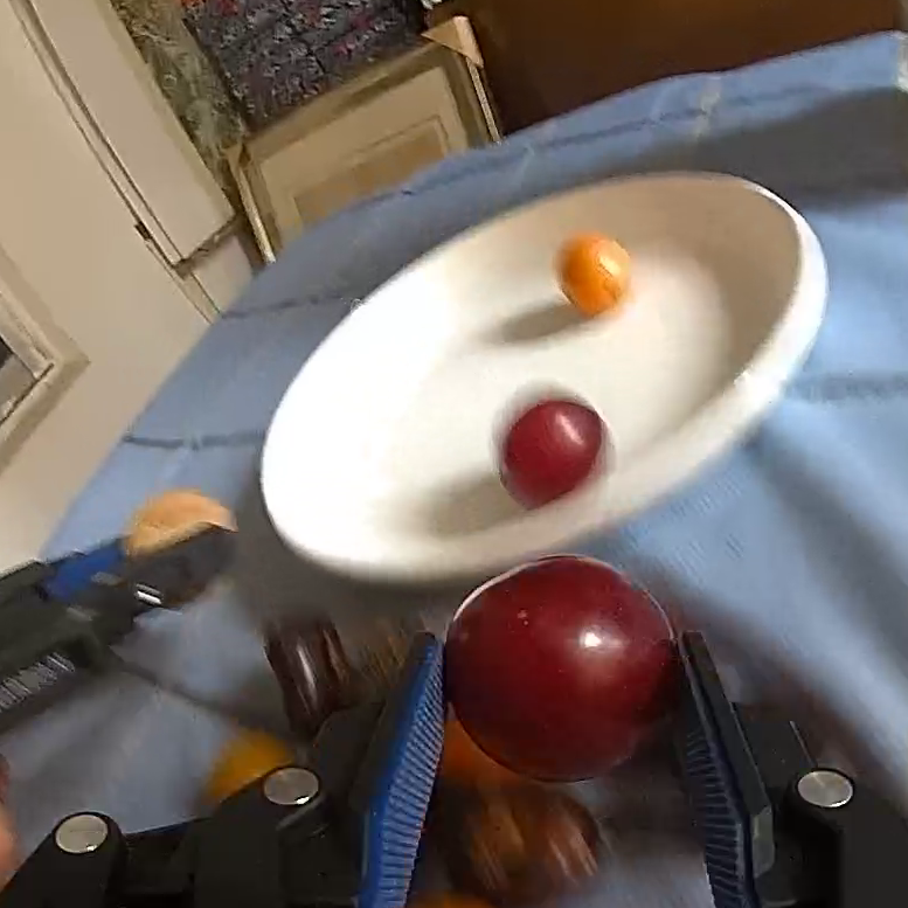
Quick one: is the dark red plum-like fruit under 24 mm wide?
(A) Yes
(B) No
(B)
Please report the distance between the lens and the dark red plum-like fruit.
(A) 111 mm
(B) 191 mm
(A)
